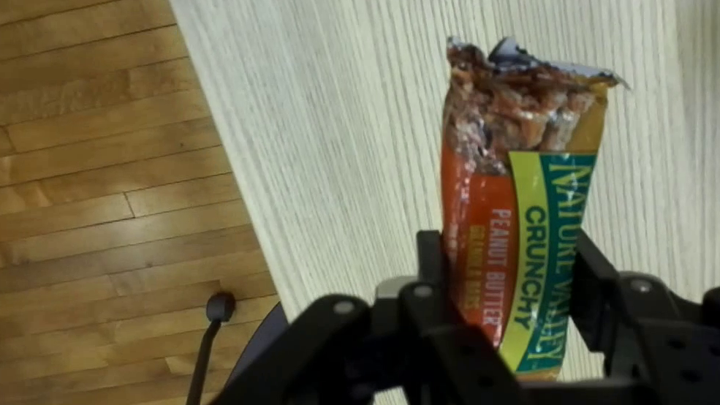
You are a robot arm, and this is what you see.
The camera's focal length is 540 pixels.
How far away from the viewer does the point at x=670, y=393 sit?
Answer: That's 7.9 centimetres.
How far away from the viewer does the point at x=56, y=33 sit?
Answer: About 109.0 centimetres.
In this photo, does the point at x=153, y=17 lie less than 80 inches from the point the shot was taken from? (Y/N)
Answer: Y.
